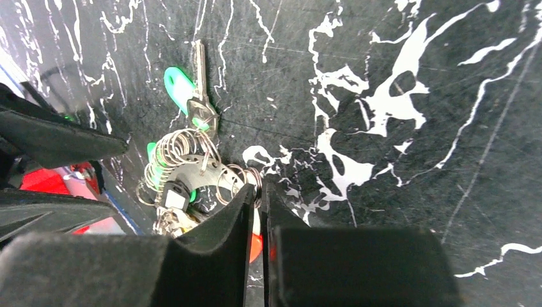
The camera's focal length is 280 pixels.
Is the spot at (156, 137) more distant from the camera than 41 cm? Return a boolean.
false
Is the spot at (436, 116) more distant from the camera than 5 cm? Return a boolean.
true
Is the spot at (146, 73) more distant from the camera than 9.6 cm? Return a boolean.
true
Is the spot at (365, 22) more distant from the camera than 18 cm? Return a boolean.
false
Is the spot at (526, 272) more distant from the camera than 4 cm? Return a boolean.
true
Is the spot at (299, 105) more distant from the camera than 5 cm? Return a boolean.
true
